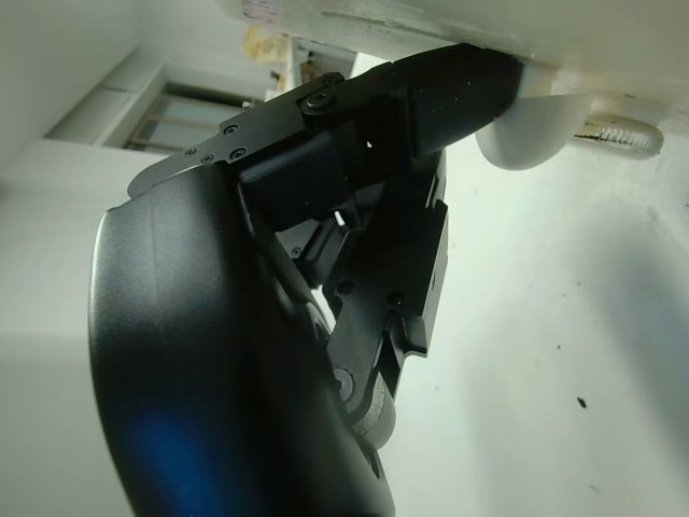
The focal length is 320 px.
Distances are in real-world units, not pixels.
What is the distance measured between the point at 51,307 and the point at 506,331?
2576 millimetres

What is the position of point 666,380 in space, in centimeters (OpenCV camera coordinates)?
(10.7, 4.2, 10.0)

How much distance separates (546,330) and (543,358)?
0.51 inches

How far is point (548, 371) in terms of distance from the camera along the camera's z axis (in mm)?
140

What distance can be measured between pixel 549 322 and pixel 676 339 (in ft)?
0.148

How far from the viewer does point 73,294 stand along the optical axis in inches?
79.93

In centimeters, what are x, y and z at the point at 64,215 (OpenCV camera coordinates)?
(-198.0, -24.9, 230.9)

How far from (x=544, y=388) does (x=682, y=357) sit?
56 mm

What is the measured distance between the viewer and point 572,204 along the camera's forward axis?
0.438ft

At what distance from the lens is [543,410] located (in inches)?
5.58

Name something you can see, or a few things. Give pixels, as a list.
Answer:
- white lever knob [532,134]

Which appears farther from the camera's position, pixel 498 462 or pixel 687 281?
pixel 498 462

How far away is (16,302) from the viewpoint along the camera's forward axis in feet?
6.200

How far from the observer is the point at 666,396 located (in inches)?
3.93

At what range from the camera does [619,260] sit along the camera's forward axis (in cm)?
11.6

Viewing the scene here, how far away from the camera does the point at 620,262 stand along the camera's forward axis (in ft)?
0.378
